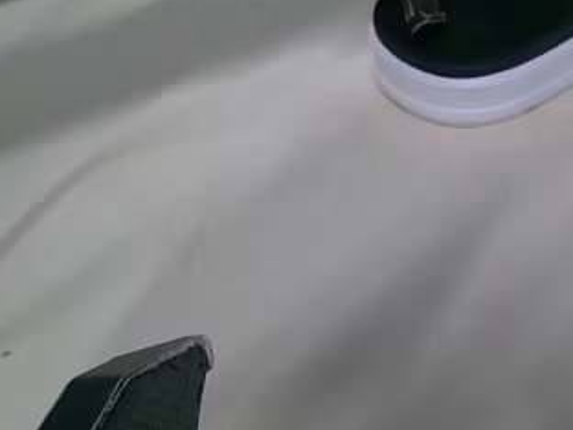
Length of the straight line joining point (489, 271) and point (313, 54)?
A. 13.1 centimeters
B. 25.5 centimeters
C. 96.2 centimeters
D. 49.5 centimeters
A

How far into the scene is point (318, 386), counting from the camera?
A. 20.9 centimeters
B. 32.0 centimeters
A

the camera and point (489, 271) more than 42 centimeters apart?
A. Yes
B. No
B

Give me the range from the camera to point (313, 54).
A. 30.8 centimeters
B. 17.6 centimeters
A

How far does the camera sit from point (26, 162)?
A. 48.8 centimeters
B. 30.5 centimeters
B

